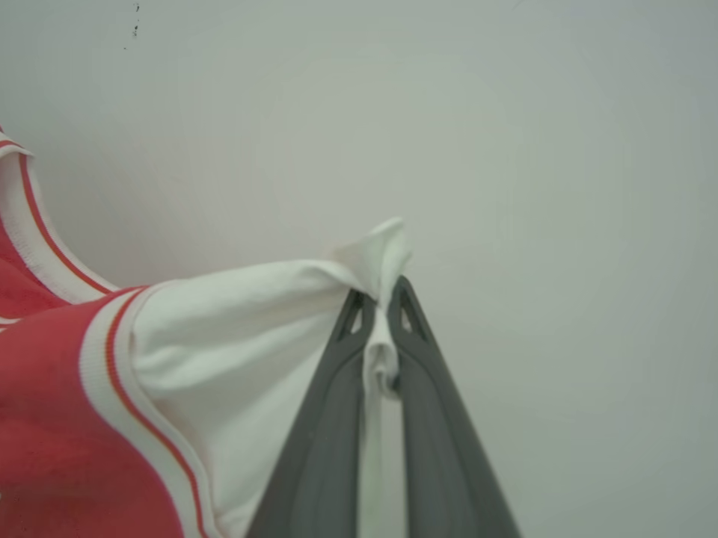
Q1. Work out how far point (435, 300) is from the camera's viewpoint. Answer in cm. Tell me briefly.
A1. Seen from the camera, point (435, 300) lies at a depth of 33.5 cm.

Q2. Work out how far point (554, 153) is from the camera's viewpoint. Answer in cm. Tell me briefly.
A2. Seen from the camera, point (554, 153) lies at a depth of 28.8 cm.

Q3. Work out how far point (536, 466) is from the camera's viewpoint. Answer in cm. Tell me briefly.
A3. Seen from the camera, point (536, 466) lies at a depth of 35.9 cm.

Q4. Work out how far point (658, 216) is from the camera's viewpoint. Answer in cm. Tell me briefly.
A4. Seen from the camera, point (658, 216) lies at a depth of 27.9 cm.

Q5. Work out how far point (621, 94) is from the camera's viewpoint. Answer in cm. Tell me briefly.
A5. Seen from the camera, point (621, 94) lies at a depth of 26.8 cm.

